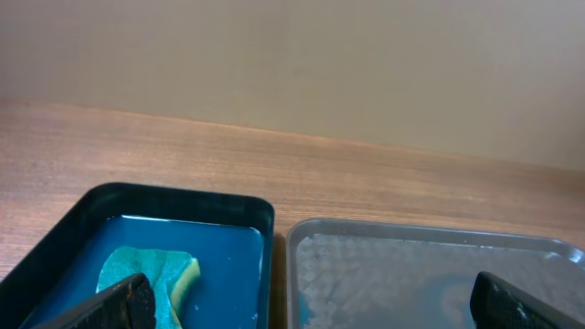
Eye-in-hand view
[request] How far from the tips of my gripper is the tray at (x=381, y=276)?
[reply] Approximately 26.1 centimetres.
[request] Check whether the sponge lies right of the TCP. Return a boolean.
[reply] False
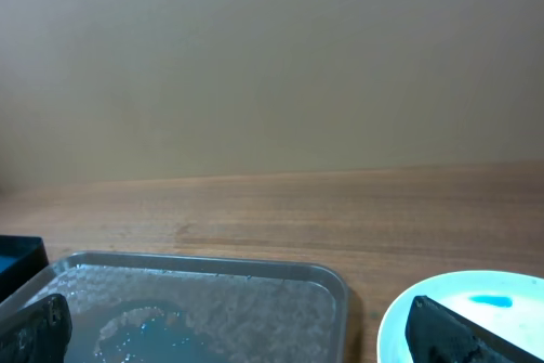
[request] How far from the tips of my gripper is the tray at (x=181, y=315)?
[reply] Approximately 29.5 centimetres.
